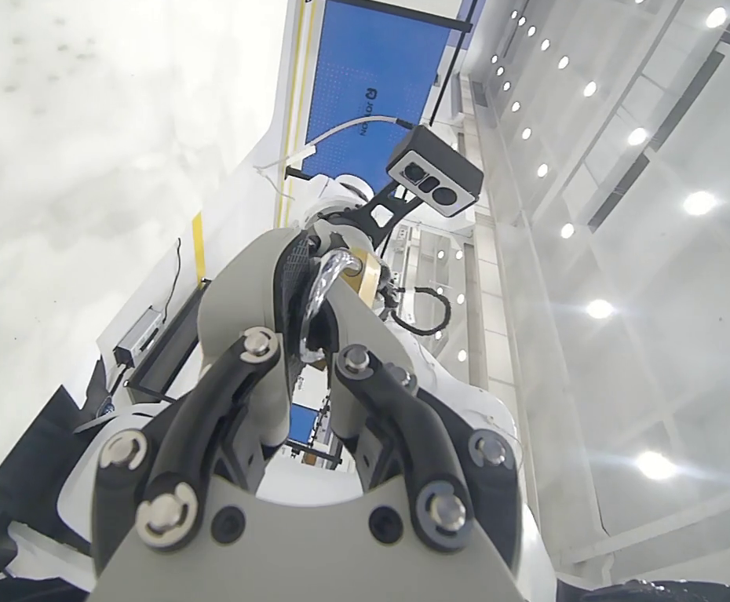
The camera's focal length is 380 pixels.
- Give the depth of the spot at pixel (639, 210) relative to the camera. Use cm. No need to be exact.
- 381 cm
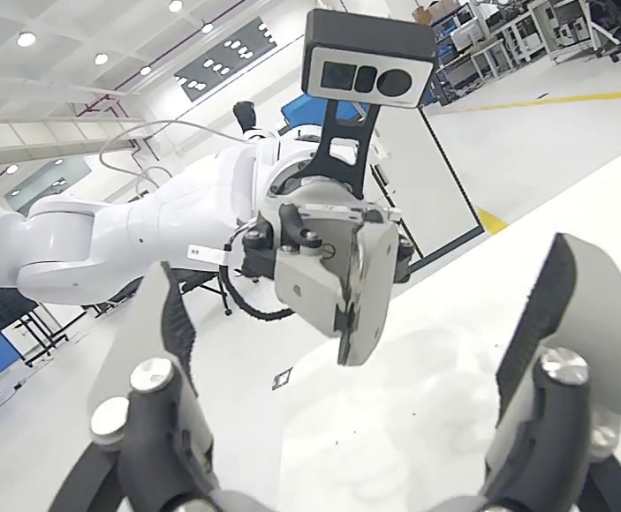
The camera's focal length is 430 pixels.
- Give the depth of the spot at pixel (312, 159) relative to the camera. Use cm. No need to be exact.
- 28 cm
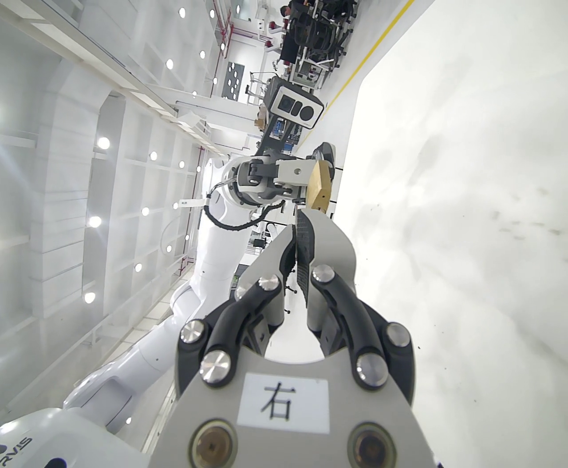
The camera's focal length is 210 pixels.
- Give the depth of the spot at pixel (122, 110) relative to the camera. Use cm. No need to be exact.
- 332 cm
